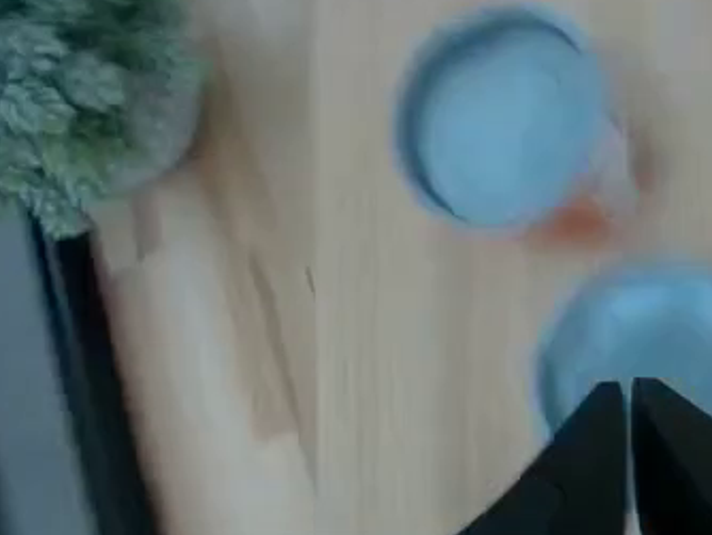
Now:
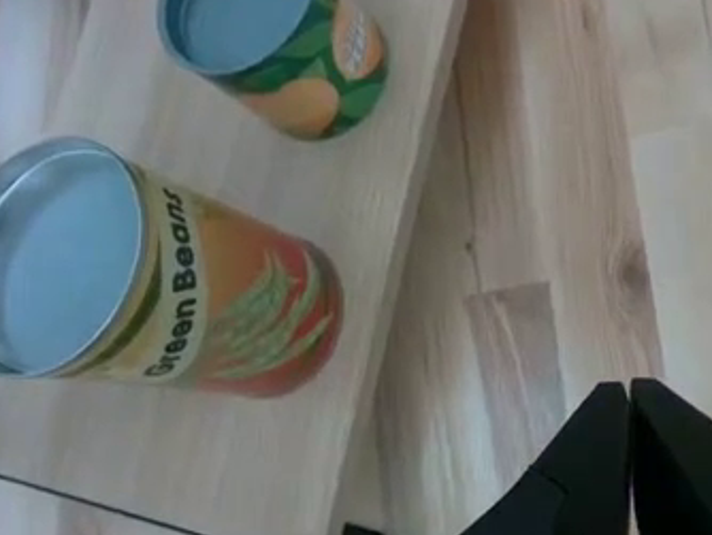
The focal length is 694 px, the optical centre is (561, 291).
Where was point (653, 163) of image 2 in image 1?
out of view
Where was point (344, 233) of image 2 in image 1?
out of view
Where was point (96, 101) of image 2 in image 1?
[364, 443]
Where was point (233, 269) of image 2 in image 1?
out of view
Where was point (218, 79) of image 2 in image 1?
hidden
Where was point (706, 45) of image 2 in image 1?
out of view
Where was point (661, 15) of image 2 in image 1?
out of view
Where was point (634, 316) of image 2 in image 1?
out of view
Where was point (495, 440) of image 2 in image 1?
out of view
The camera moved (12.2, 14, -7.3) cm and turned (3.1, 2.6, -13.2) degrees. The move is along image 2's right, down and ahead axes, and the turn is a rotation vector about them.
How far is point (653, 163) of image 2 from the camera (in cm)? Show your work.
Match in image 1: out of view, so can't triangulate
Depth ≈ 30.2 cm
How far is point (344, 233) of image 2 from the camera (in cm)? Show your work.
Match in image 1: out of view, so can't triangulate
Depth ≈ 27.8 cm
